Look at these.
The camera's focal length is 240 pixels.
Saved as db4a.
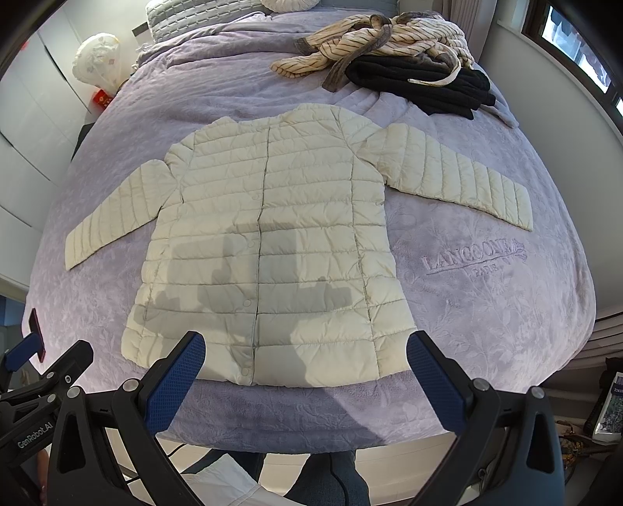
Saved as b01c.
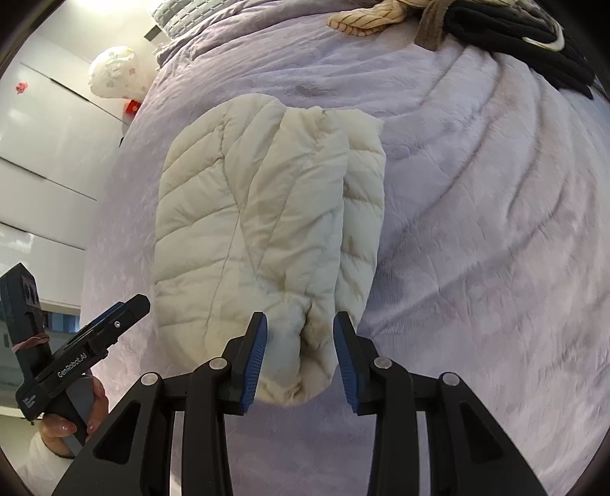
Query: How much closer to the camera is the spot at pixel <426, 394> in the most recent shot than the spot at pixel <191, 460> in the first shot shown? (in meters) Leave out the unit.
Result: 0.70
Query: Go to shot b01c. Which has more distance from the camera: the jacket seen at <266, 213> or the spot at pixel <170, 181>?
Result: spot at pixel <170, 181>
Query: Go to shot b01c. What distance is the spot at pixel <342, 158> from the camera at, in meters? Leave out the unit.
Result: 0.15
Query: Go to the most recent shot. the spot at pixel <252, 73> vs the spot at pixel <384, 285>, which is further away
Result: spot at pixel <252, 73>
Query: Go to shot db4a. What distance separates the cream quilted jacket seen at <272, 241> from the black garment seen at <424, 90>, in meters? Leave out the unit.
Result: 0.55
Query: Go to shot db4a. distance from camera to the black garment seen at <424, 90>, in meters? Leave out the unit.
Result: 0.43
